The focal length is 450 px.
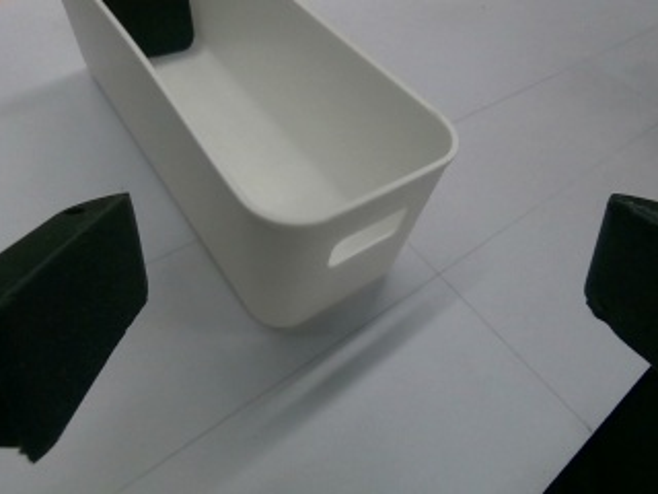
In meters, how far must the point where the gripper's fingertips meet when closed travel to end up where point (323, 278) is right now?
0.090

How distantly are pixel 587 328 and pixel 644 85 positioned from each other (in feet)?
0.988

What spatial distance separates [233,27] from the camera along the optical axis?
30.3 centimetres

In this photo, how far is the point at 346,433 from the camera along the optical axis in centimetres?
19.9

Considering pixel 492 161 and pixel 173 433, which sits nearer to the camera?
pixel 173 433

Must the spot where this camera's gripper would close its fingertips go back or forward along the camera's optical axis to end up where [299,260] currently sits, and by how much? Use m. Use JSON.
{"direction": "forward", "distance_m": 0.059}

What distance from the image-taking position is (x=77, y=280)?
0.070 meters

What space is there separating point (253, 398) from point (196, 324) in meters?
0.047

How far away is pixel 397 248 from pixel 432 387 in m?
0.071

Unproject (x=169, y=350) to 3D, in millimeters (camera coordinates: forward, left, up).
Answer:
(212, 75, -49)

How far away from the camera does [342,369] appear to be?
21.7 centimetres

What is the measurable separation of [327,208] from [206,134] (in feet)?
0.328

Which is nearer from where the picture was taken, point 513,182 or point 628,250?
point 628,250

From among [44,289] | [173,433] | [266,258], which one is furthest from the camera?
[173,433]

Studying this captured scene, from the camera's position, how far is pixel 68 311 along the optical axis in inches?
2.68

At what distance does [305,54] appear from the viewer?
0.810 feet

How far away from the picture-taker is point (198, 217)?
0.223 metres

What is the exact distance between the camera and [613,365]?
236 millimetres

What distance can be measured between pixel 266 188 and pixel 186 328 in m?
0.101

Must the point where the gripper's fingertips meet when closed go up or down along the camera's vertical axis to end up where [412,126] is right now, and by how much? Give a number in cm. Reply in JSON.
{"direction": "up", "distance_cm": 5.0}

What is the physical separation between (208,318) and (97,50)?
169mm

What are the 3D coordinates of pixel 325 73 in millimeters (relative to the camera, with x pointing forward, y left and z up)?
(239, 2, 93)

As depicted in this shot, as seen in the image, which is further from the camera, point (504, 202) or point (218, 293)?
point (504, 202)

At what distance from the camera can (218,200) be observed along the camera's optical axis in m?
0.174

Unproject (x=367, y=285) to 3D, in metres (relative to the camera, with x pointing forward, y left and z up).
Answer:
(0.242, -0.021, -0.021)

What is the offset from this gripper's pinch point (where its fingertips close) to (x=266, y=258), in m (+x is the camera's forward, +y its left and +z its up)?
(0.057, 0.030, -0.009)

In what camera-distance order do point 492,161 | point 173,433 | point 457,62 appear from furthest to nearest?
1. point 457,62
2. point 492,161
3. point 173,433
